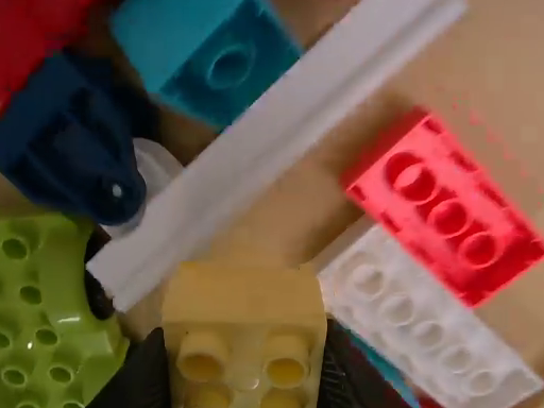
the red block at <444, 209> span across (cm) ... 3.1
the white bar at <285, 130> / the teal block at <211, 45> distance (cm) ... 2.6
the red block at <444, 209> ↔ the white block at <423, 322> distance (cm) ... 3.9
